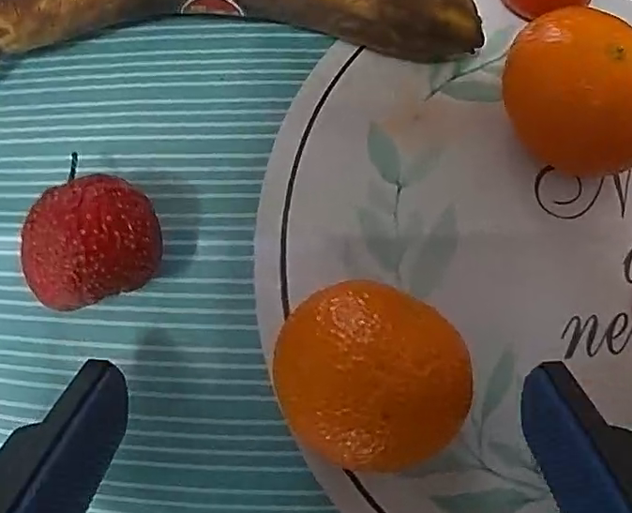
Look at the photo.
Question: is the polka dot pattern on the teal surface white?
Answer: No, it has stripes, not polka dots.

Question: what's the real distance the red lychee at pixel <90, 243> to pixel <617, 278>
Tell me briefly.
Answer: approx 5.2 inches

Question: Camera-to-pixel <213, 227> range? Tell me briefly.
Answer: 5.6 inches.

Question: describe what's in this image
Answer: A gripper is positioned over a table with a striped cloth, a printed plate or board with leaf designs and writing, some round citrus-like fruits, a small fruit with a stem, and part of a browned banana at the top.

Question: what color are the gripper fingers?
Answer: They're dark blue and black.

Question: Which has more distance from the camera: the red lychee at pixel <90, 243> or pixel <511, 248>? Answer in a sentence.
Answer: Pixel <511, 248> lies farther out.

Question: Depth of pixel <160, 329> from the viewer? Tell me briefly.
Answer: Estimated at 5.3 inches.

